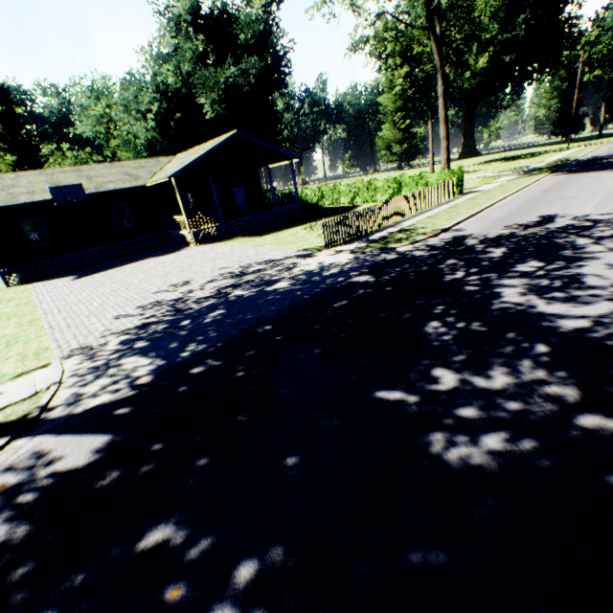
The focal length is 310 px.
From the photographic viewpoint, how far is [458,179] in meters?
21.3

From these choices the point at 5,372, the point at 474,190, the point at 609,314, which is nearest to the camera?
the point at 609,314

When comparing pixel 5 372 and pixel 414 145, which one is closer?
pixel 5 372

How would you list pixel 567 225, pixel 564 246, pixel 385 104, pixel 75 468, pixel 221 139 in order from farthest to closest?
pixel 385 104 > pixel 221 139 > pixel 567 225 > pixel 564 246 > pixel 75 468

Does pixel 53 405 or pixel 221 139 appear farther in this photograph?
pixel 221 139

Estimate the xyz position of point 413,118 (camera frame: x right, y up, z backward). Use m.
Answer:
(24.06, 42.41, -69.06)

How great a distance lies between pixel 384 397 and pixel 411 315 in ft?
9.20

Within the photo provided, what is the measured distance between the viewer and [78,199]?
18.9 m

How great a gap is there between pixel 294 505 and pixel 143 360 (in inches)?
206

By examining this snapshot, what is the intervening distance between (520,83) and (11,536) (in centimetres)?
9399

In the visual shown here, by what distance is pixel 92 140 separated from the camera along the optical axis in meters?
74.8

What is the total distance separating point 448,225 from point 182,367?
12748 mm

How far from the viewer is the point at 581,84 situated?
6262cm

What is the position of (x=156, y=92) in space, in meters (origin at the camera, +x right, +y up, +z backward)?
(-16.05, 22.92, -32.81)

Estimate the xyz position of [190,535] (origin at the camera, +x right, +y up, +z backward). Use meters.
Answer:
(-1.24, -2.45, -3.28)

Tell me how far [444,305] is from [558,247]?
526 cm

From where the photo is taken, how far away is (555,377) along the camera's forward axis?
4496mm

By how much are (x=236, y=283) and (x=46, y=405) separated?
6.66 metres

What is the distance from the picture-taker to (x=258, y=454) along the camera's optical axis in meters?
4.11

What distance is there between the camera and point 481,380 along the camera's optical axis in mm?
4695

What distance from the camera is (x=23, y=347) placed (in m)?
9.22

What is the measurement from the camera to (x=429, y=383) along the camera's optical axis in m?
4.82
